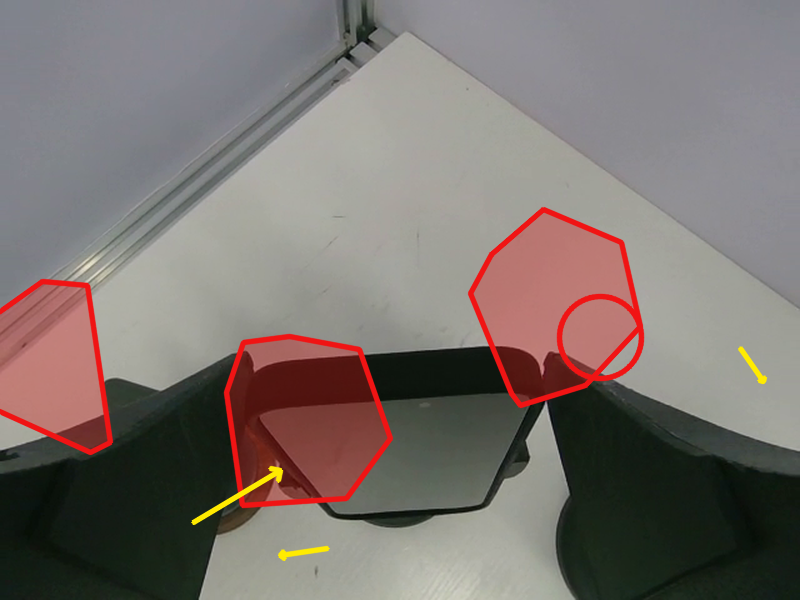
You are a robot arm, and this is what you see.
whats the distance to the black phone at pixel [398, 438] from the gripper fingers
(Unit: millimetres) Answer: 24 mm
